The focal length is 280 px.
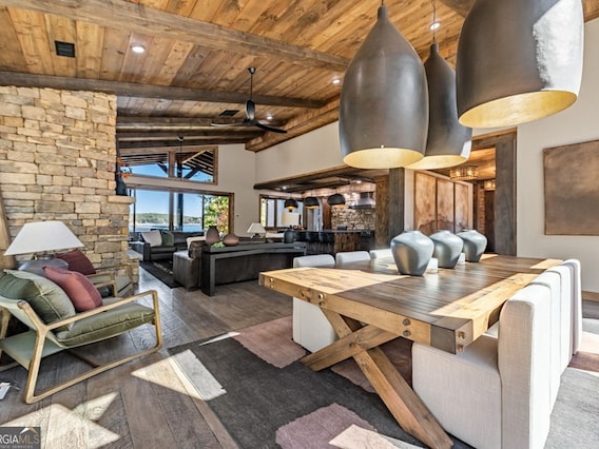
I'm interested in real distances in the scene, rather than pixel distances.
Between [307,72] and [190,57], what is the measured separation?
6.33ft

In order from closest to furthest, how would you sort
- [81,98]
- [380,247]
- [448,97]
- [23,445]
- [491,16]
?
1. [491,16]
2. [23,445]
3. [448,97]
4. [81,98]
5. [380,247]

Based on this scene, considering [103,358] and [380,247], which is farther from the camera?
[380,247]

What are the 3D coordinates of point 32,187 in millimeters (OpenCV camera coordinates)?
(-3628, -511, 4030)

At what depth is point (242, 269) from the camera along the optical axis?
17.1 feet

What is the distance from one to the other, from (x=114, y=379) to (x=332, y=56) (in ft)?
15.0

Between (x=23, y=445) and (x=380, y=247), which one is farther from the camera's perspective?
(x=380, y=247)

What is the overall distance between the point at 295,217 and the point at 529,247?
5855 mm

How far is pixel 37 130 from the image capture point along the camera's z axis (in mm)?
4089

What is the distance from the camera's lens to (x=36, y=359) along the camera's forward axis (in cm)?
185

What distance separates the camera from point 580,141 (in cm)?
350

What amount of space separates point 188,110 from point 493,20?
6.49 metres

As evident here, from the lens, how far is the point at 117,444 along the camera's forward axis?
147 centimetres

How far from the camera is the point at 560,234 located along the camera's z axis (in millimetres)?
3683

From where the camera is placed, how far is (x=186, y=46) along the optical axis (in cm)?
390

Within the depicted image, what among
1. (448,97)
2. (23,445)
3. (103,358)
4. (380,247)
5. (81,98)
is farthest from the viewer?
(380,247)

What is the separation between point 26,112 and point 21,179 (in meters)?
0.93

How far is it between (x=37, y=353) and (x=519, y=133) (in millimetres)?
5748

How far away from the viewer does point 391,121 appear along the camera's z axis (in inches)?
60.5

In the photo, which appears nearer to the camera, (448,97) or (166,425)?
(166,425)

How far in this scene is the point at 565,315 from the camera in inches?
71.3

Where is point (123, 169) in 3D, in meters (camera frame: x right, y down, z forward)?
(-4.98, -1.58, 8.32)

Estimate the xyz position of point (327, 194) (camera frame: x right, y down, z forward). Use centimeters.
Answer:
(117, -124, 1162)
